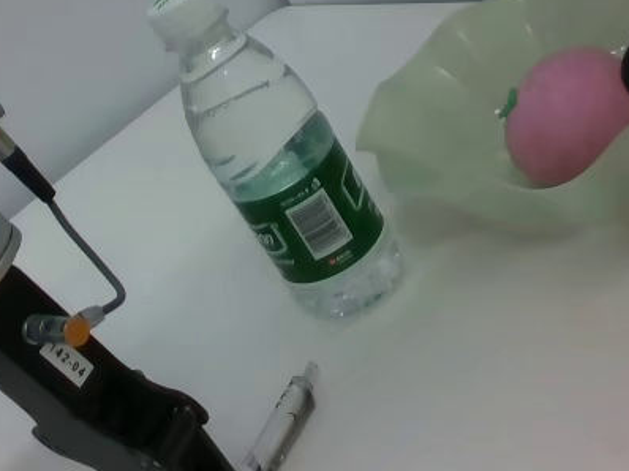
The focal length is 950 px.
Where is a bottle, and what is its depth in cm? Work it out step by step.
Location: (272, 152)
Edges: (217, 179), (323, 117)
Apparent span = sqrt((323 - 217)^2 + (179 - 117)^2) = 123 px
Real span ≈ 5.7 cm
Distance = focal length * real span / apparent span = 950 * 5.7 / 123 = 44.0 cm
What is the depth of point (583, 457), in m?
0.336
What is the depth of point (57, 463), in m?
0.507
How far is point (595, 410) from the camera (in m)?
0.350
